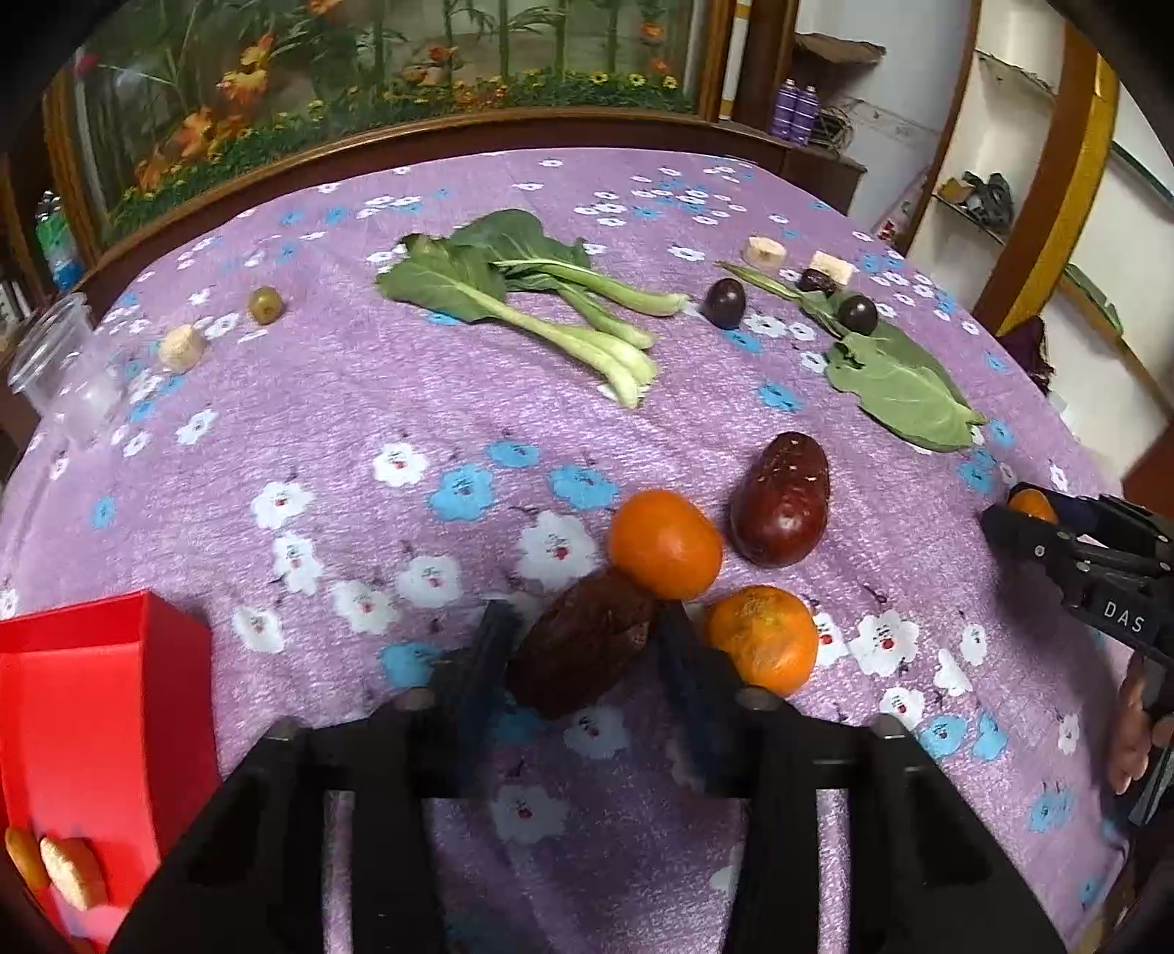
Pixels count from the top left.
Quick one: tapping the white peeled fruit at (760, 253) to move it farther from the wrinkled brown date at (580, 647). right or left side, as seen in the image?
left
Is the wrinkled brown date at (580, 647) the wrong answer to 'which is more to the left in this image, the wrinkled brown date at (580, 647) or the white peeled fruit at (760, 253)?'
no
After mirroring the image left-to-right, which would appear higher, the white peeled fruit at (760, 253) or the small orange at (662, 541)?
the white peeled fruit
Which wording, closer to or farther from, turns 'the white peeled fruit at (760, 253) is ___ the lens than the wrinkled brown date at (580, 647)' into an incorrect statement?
closer to
